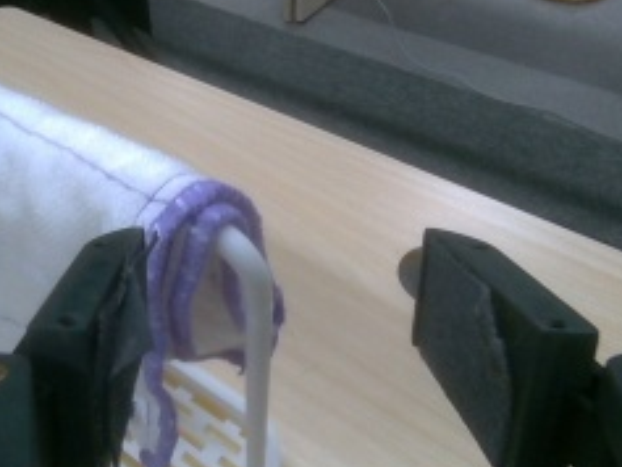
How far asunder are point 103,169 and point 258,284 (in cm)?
4.8

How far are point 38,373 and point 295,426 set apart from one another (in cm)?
25.4

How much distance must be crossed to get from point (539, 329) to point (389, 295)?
0.290 meters

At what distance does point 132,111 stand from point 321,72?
1.202 m

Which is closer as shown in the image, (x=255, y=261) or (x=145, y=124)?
(x=255, y=261)

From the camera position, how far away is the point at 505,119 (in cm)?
150.3

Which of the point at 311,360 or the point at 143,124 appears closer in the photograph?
the point at 311,360

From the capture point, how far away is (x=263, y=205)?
1.335ft

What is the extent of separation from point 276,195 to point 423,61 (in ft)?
4.472

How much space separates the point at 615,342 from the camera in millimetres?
349

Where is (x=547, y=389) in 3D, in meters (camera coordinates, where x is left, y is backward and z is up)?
(-0.029, -0.076, -0.019)

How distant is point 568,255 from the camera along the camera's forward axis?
1.284 feet

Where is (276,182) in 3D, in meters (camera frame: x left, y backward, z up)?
(0.026, -0.424, 0.038)

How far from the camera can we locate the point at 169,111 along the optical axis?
474 mm

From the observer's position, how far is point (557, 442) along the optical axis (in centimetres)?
7.9

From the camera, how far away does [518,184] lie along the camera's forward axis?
4.436 ft

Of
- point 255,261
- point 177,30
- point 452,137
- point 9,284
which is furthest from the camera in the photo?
point 177,30

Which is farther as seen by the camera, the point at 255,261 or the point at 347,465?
the point at 347,465

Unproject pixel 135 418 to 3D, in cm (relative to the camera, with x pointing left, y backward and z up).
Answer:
(5.7, -18.1, -6.1)

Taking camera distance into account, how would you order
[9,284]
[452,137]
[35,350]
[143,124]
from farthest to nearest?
[452,137]
[143,124]
[9,284]
[35,350]

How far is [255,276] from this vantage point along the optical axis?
14.2 centimetres

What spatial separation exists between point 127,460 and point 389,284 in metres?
0.186

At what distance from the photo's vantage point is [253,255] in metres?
0.140
